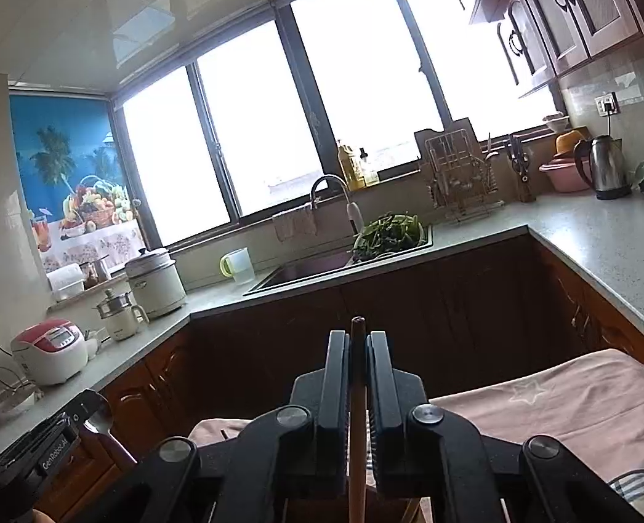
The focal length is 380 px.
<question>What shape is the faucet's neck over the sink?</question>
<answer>a curved arch</answer>
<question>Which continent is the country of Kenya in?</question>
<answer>Kenya is in Africa.</answer>
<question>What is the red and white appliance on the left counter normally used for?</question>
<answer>cooking rice</answer>
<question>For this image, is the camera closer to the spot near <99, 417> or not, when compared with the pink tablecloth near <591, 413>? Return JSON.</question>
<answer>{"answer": true}</answer>
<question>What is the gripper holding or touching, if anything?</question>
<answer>a thin brown wooden stick</answer>
